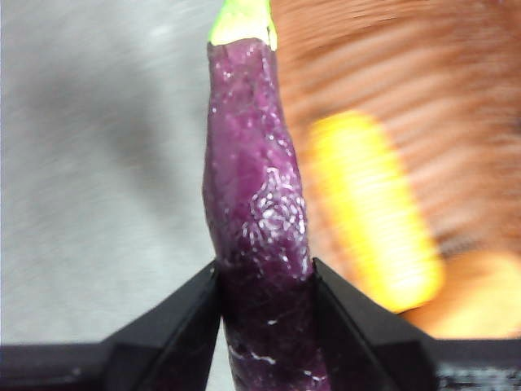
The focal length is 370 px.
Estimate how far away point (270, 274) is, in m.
0.107
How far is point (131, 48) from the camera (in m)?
0.382
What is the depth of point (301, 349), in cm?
11.3
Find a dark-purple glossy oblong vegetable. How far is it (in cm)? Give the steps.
Pixel: (256, 180)
Edges: (205, 207), (302, 192)
Span in the image = sqrt((302 - 205)^2 + (207 - 192)^2) = 98 px
Physical span ≈ 2.9 cm
Distance = focal length * physical span / span in the image = 370 * 2.9 / 98 = 10.9 cm
